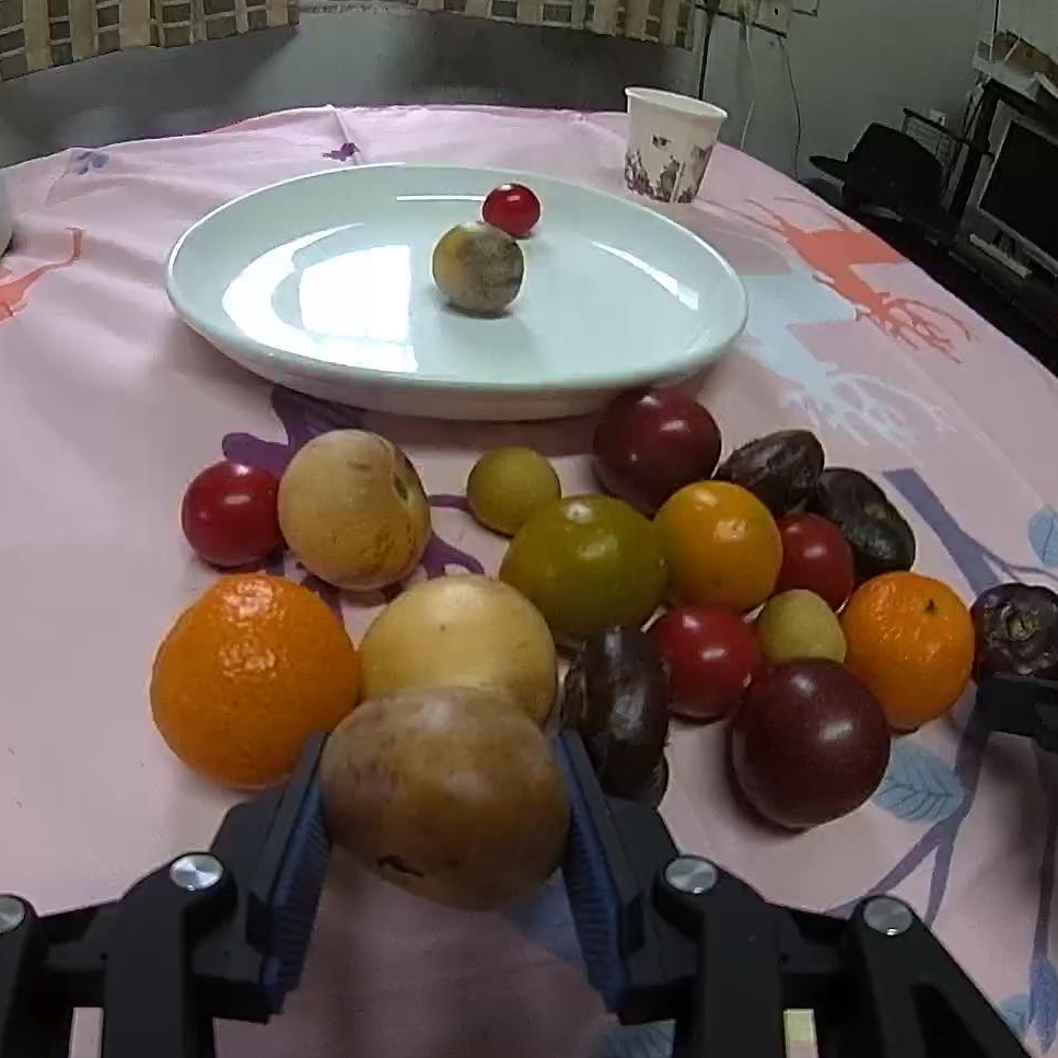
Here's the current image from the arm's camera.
For a grab at the centre of this view, which way would the grab be too far relative to the white plate at (333, 320), left or right?
Options: right | left
Answer: right
Looking from the camera, where would a wedge on the paper cup stop it from drifting sideways into the brown fruit at (444, 798), left or right?
Options: left | right
Answer: left
If the goal is to get the white plate at (333, 320) nearer the photo's vertical midline, should I tap its left or right side?
Options: left | right
Answer: left
Suppose scene points in front of the lens get negative z values. Which object's z is the minimum of the two, the paper cup or the pale yellow fruit at (458, 642)?
Options: the pale yellow fruit | the paper cup
Answer: the paper cup
If your gaze crosses the photo side to side and lands on the brown fruit at (444, 798) earlier than the paper cup, which edge is it heading toward, left or right?
Options: right | left
Answer: right
